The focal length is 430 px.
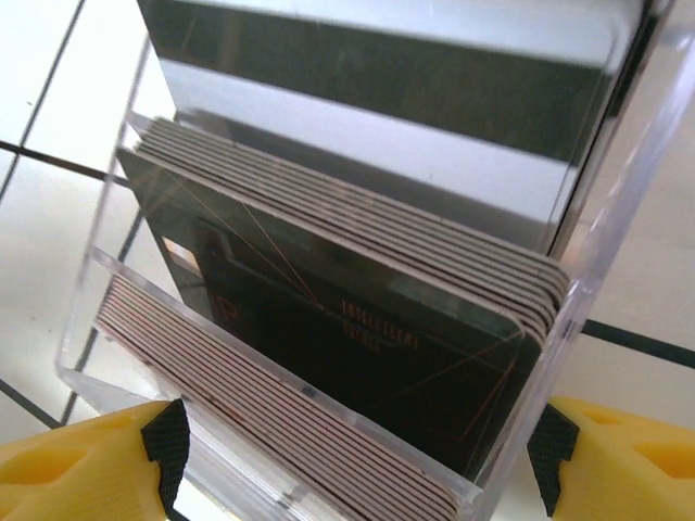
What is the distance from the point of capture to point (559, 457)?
3.17 inches

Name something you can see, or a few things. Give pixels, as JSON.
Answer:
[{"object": "clear plastic stand", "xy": [586, 271]}, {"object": "credit cards", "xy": [359, 315]}]

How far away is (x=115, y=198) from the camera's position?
0.180 metres

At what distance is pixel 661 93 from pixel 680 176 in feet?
0.075

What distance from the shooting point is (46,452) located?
71 millimetres

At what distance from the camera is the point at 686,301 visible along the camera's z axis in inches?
3.90

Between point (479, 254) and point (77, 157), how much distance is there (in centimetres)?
19.9

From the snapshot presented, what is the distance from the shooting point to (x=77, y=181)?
0.629 ft

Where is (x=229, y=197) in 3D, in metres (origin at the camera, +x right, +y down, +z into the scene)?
(-0.023, -0.013, 0.084)

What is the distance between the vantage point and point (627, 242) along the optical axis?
0.106 metres

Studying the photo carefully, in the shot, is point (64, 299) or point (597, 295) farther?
point (64, 299)

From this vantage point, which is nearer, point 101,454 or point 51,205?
point 101,454

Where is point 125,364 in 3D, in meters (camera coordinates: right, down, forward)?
(-0.083, 0.037, 0.160)

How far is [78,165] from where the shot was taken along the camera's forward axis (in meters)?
0.194

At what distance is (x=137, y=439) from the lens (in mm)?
75

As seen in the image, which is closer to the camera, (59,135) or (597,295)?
(597,295)

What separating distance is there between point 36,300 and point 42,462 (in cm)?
14.5

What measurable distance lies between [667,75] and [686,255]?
48 mm
